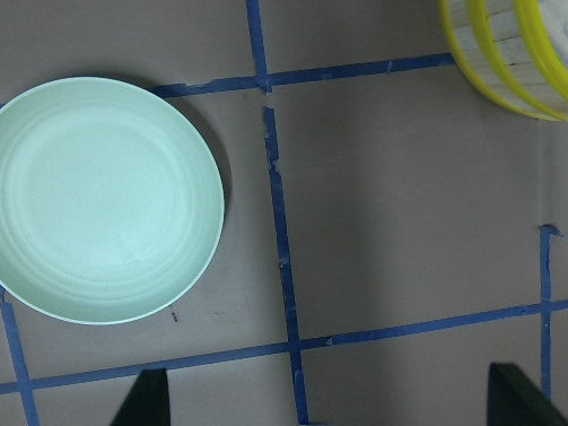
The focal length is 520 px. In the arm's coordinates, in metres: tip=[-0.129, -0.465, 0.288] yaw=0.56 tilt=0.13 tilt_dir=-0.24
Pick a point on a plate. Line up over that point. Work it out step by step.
Plate: at (94, 191)
Where the gripper would land: (268, 192)
Gap right in the picture ≈ -0.145 m
Gap up in the picture ≈ 0.006 m
Picture right, in the arm's axes = (cos(yaw), sin(yaw)) = (cos(0.56), sin(0.56)) = (0.847, 0.531)
Picture up, in the arm's axes = (-sin(yaw), cos(yaw)) = (-0.531, 0.847)
Move = gap right × picture right + gap up × picture up = -0.145 × (0.847, 0.531) + 0.006 × (-0.531, 0.847) = (-0.126, -0.072) m
Goal = tip + move = (-0.129, -0.465) + (-0.126, -0.072) = (-0.255, -0.537) m
Length of the move = √((-0.126)² + (-0.072)²) = 0.145 m
Lined up before moving (within 0.02 m)? 0.145 ≥ 0.02, so no
